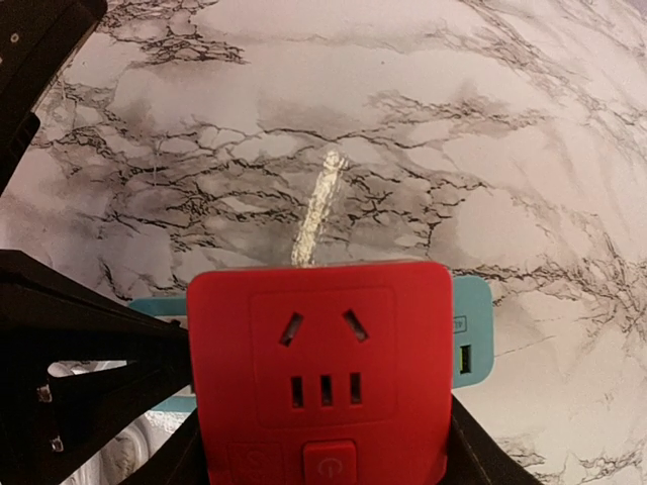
**Question:** At which pixel can you see the red cube plug, and how far away, in centimetres? Format: JSON
**Answer:** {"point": [321, 354], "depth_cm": 7.1}

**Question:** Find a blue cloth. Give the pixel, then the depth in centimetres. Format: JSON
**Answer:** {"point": null, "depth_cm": null}

**Question:** Guess how far the teal socket strip located at (472, 327) is from the lens. Give it in centimetres. Format: JSON
**Answer:** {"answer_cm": 13.7}

